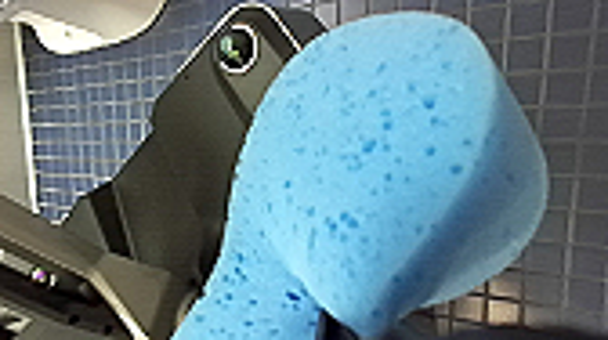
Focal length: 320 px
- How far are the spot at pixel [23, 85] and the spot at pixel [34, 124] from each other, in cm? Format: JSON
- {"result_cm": 13.2}
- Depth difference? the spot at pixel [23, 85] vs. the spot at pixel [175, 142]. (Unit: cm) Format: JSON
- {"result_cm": 59.5}
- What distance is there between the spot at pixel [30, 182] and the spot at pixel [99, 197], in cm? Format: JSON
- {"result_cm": 75.0}
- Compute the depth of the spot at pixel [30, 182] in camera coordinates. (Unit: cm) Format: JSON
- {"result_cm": 104.4}
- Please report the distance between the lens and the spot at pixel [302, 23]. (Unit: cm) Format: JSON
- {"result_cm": 37.3}
